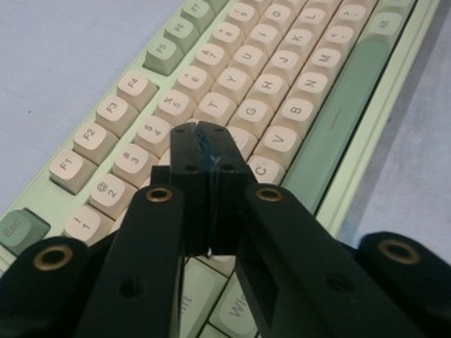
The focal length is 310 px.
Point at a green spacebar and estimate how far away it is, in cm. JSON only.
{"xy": [306, 182], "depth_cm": 13.3}
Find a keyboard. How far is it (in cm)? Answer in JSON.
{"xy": [282, 69], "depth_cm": 16.2}
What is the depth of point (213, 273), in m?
0.12
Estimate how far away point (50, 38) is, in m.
0.27
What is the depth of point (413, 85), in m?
0.18
